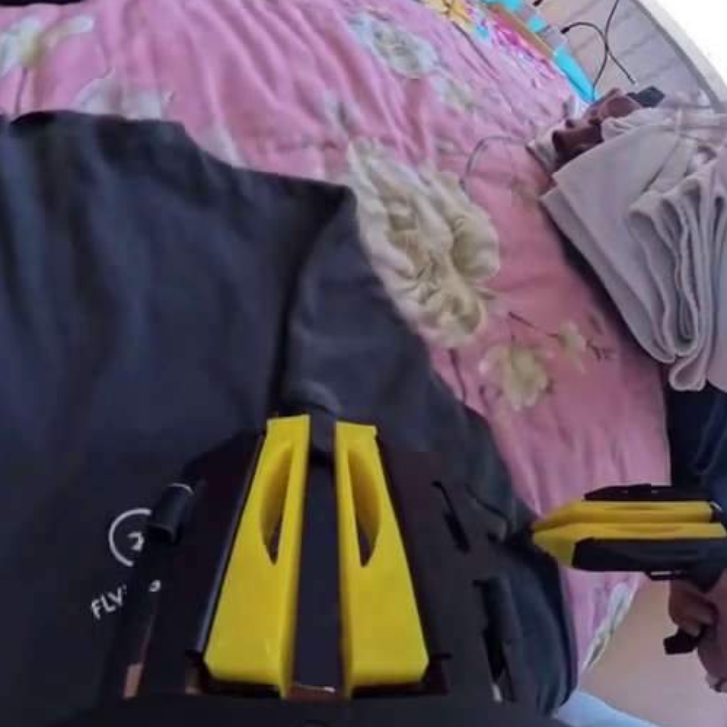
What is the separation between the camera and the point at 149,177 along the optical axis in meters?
0.196

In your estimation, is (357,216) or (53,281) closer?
(53,281)

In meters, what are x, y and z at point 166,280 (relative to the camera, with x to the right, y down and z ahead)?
(-0.097, -0.044, 0.190)

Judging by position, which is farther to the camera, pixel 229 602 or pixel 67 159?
pixel 67 159

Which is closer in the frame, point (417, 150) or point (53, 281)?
point (53, 281)

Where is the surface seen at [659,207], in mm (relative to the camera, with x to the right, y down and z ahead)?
(285, -158, 328)

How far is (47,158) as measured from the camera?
16.4 cm

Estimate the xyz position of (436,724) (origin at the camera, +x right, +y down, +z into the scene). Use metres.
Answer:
(0.011, 0.049, 0.042)

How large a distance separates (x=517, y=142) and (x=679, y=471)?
47.9cm

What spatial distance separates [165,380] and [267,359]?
2.15 inches

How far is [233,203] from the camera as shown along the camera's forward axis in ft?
0.734

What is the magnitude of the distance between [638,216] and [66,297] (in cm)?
46.5

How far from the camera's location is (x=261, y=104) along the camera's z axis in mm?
253

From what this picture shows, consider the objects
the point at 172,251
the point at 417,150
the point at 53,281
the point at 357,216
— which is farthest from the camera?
the point at 417,150

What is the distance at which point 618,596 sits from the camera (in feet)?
1.074

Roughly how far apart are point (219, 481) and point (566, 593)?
0.312m

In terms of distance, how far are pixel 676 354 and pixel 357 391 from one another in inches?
14.83

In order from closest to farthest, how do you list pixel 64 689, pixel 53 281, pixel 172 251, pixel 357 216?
pixel 64 689, pixel 53 281, pixel 172 251, pixel 357 216

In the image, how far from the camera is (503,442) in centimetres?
28.1

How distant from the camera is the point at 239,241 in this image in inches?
8.71

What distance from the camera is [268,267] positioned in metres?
0.226

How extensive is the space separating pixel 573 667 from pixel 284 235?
41.0 centimetres

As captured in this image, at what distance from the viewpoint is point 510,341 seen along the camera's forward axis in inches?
12.46
